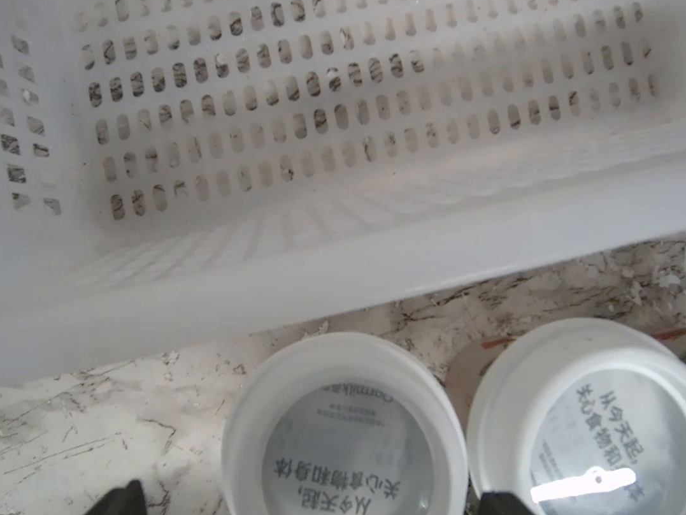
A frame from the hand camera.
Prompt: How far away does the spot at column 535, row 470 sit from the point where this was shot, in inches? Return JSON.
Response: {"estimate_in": 4.9}

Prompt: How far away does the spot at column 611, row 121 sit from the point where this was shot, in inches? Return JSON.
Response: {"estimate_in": 8.2}

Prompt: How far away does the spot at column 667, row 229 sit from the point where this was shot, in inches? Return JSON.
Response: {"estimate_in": 3.9}

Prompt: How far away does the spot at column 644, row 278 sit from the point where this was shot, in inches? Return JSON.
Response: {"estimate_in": 8.4}

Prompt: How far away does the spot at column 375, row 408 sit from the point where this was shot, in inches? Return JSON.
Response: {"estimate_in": 5.0}

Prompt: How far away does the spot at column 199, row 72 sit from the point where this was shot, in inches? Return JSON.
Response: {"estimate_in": 7.6}

